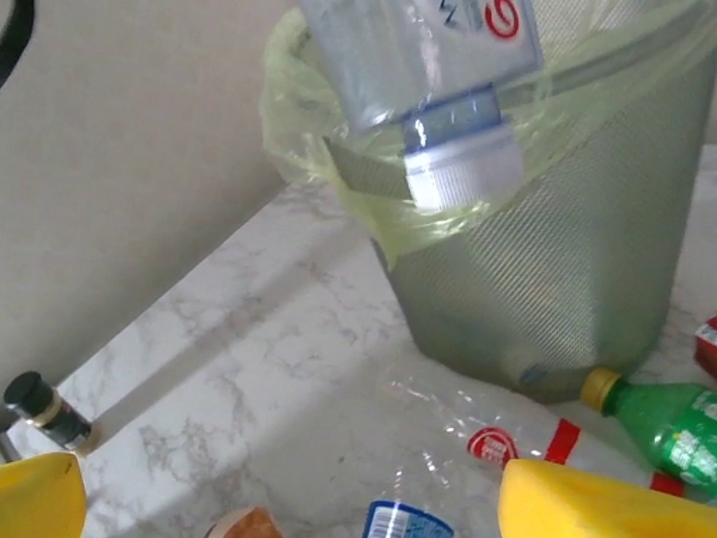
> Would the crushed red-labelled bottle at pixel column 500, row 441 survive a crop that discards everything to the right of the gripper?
no
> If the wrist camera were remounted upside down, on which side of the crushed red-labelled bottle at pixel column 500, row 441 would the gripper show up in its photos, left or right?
right
